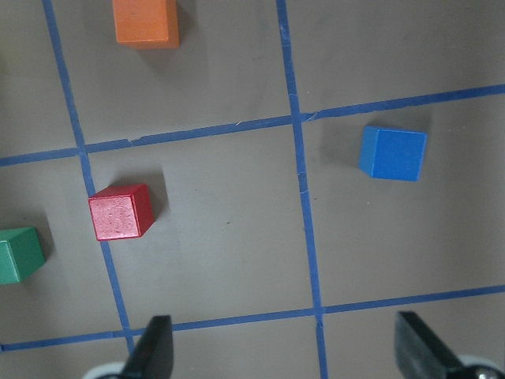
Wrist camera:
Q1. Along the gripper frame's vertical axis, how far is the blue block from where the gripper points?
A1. Up: 2.7 inches

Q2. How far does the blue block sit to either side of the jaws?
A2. Right: 4.9 inches

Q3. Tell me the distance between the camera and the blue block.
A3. 14.3 inches

